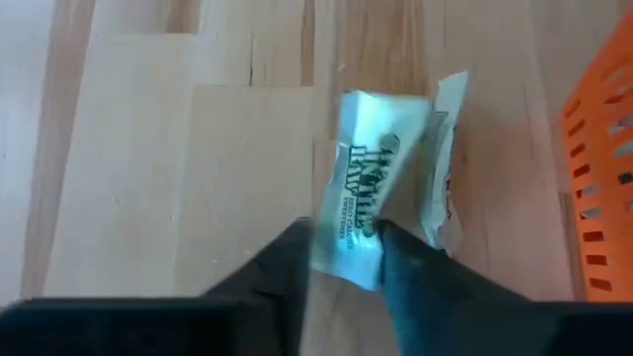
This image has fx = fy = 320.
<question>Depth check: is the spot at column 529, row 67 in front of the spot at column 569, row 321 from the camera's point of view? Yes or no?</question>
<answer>no</answer>
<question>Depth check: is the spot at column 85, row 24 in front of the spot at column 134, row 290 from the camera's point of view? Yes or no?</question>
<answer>no</answer>
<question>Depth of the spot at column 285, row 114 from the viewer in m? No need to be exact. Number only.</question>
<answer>0.12</answer>
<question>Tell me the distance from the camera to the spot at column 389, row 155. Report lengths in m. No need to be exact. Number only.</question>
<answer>0.11</answer>
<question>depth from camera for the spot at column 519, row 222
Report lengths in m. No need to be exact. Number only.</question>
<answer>0.11</answer>
